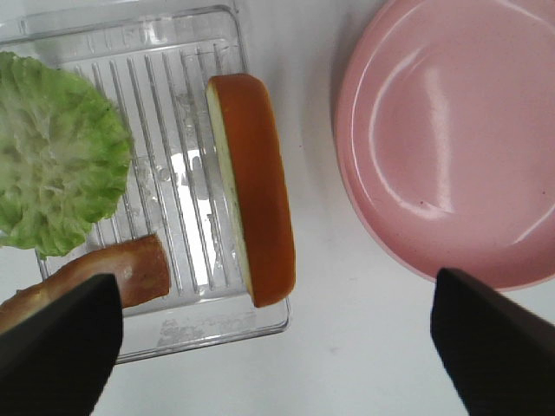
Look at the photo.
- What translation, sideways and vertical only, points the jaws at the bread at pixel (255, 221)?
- left: 0.7 centimetres and up: 0.7 centimetres
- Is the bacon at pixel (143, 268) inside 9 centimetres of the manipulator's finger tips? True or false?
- false
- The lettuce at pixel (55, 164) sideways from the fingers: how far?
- left: 12.9 centimetres
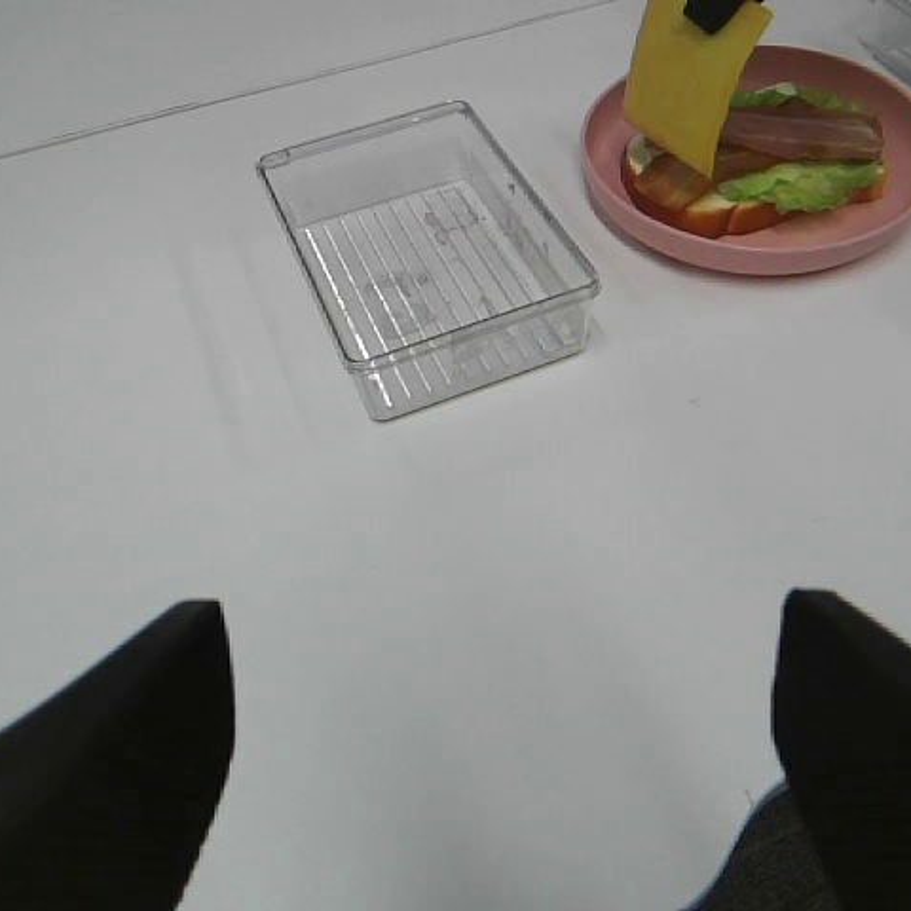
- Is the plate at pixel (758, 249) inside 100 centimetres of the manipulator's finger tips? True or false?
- true
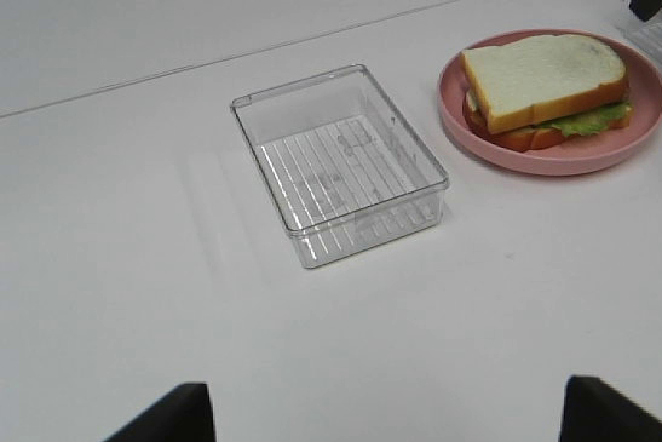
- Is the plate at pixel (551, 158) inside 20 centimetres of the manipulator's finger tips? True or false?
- false
